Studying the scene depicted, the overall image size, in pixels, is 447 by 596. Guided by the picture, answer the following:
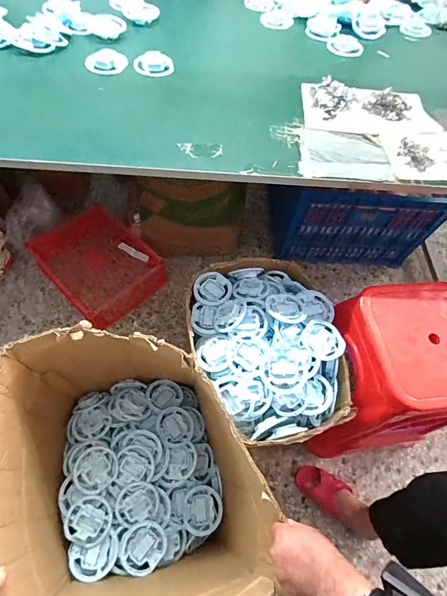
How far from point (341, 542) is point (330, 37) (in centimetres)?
158.3

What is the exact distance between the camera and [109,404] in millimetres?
996

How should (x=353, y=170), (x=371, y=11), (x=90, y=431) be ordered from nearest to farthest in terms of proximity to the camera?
(x=353, y=170), (x=90, y=431), (x=371, y=11)

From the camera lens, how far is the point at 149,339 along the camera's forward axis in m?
0.613

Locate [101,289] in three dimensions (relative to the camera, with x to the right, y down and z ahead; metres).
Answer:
(-0.512, -0.038, 1.371)

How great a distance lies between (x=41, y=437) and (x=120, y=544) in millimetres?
327

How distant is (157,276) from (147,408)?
2.028 ft

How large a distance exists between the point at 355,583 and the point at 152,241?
1.292 metres

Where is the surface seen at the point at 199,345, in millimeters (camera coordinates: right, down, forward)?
(-67, 130, 898)

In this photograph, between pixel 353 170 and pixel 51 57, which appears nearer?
pixel 353 170

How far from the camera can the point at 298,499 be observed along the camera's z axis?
1113 mm

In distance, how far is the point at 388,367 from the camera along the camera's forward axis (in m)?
0.767

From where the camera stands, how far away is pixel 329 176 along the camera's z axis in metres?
0.705

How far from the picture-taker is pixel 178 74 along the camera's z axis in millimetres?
851

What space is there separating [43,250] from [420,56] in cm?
150.9

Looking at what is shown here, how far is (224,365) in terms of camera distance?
2.718 feet

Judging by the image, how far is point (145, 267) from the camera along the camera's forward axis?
4.714 ft

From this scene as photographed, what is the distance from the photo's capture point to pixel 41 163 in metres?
0.672

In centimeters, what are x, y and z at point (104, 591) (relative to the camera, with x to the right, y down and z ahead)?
(-26.0, 63.9, 73.0)

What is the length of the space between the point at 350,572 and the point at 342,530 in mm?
807

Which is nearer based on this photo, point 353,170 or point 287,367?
point 353,170

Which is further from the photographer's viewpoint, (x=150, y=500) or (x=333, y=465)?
(x=333, y=465)

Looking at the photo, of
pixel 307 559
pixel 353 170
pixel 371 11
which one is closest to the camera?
pixel 307 559
